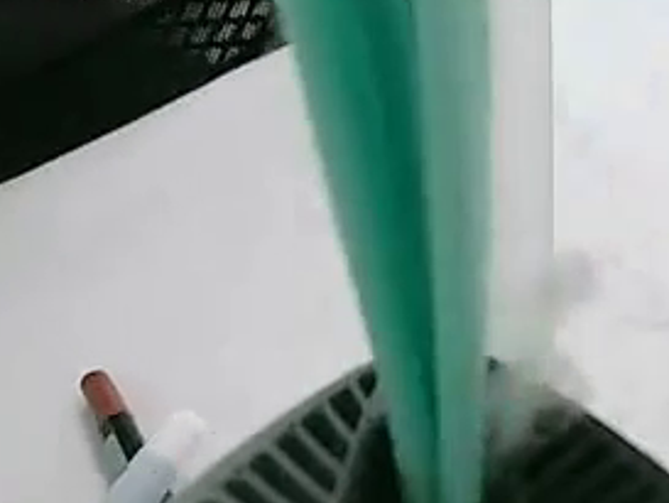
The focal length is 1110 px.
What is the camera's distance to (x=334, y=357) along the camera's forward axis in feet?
1.208

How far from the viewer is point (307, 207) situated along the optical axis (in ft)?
1.394

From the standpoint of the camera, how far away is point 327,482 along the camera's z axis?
0.108 metres

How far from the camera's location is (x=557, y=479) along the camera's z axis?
105 mm

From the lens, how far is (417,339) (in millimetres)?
102

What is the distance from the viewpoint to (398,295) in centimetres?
10.0

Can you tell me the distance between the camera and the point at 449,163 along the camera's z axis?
0.093 meters
